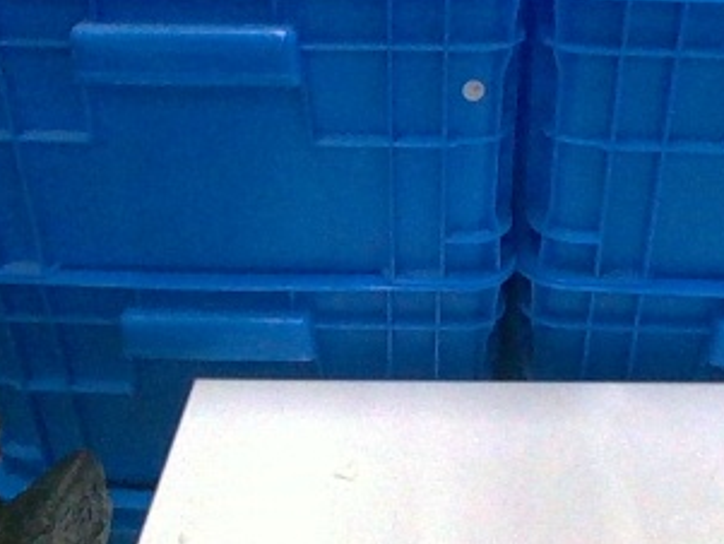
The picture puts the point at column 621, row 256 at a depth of 50.2 centimetres.
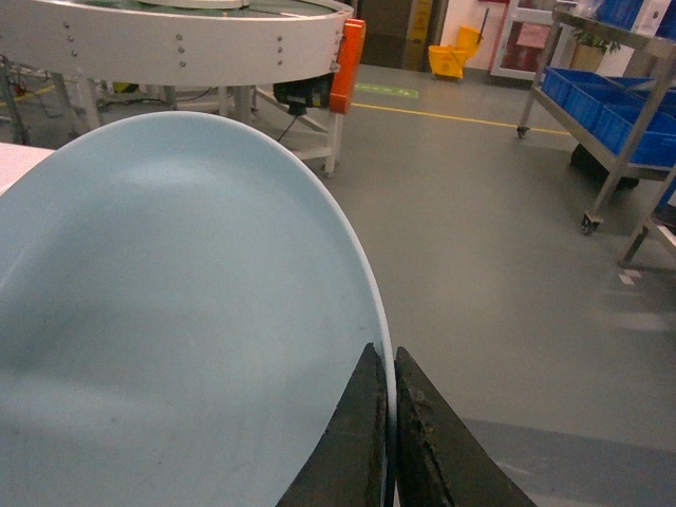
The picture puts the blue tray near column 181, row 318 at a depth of 13.3 centimetres.
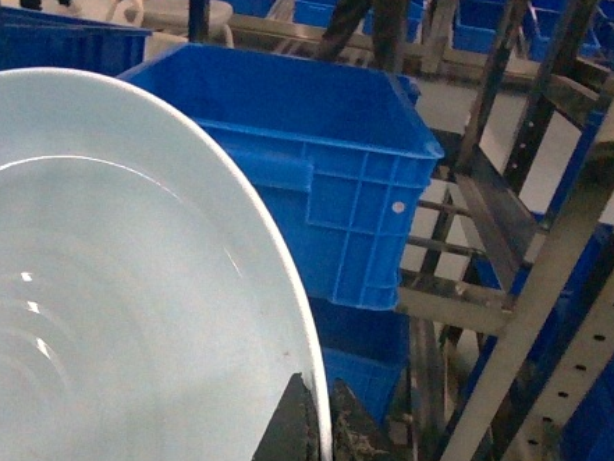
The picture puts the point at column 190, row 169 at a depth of 11.3 centimetres.
